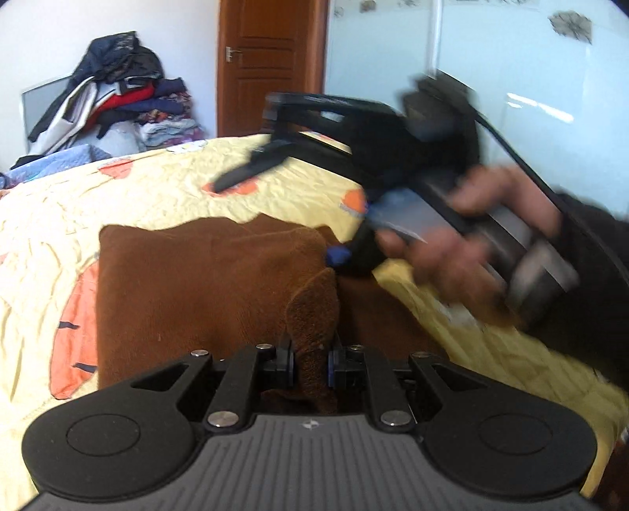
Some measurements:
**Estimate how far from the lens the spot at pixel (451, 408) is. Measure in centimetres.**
5.9cm

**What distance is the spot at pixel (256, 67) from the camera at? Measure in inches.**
82.7in

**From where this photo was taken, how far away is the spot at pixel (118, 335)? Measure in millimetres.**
143mm

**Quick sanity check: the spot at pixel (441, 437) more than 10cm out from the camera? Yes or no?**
No

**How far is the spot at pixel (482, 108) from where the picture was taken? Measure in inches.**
26.3in

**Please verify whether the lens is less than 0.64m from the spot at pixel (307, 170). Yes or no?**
Yes

